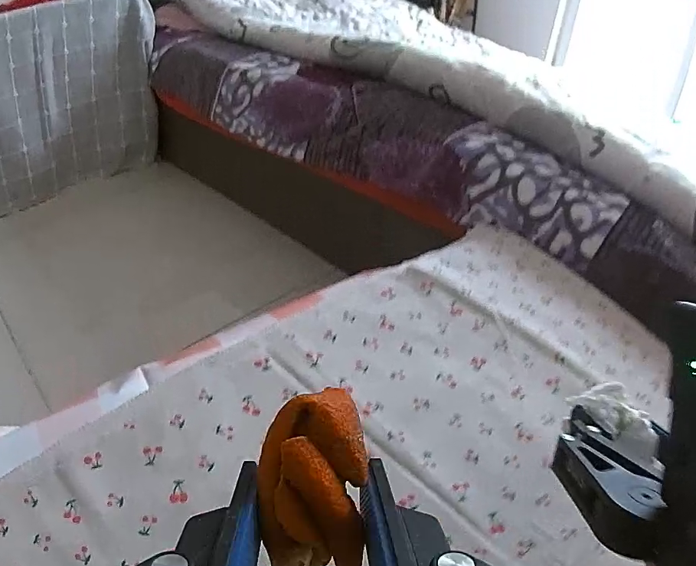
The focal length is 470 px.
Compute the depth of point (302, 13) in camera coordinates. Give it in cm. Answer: 138.2 cm.
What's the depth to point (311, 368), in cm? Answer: 37.6 cm.
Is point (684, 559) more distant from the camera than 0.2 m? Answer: No.
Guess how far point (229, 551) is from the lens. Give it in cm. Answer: 7.4 cm.
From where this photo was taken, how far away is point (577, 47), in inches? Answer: 86.7 in.
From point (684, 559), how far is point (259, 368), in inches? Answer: 12.6 in.
